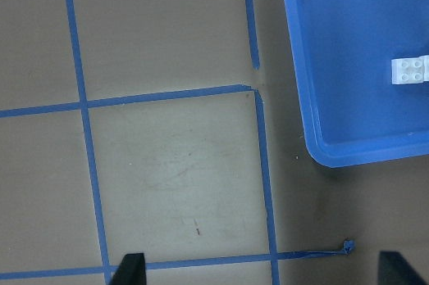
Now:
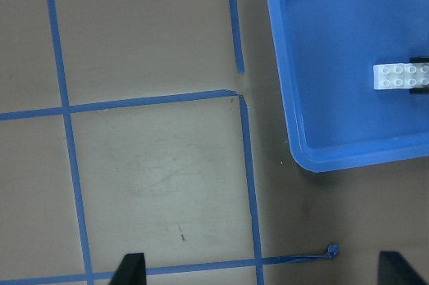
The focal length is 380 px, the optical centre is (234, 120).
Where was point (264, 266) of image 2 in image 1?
[279, 261]
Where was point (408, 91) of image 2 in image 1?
[428, 84]
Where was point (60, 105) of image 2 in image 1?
[78, 100]
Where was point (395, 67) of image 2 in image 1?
[414, 61]
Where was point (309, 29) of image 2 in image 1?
[325, 23]
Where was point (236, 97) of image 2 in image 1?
[252, 92]
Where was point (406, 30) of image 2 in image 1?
[425, 24]
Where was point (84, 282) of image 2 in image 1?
[102, 275]
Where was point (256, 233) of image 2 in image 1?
[271, 228]
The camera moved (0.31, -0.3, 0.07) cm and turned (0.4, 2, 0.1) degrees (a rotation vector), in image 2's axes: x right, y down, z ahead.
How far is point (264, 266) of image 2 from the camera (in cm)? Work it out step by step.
In image 1: (279, 261)
Lens distortion: small
Corrected for the turn = (279, 261) rotated by (-0.4, -2, -0.1) degrees = (266, 263)
Disparity in y = 263 − 266 = -3 px, too small to triangulate
Depth by eye ≈ 53.2 cm
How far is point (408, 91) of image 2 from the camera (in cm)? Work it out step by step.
In image 1: (428, 84)
Lens distortion: small
Corrected for the turn = (428, 84) rotated by (-0.4, -2, -0.1) degrees = (411, 87)
Disparity in y = 87 − 91 = -4 px, too small to triangulate
Depth by eye ≈ 50.5 cm
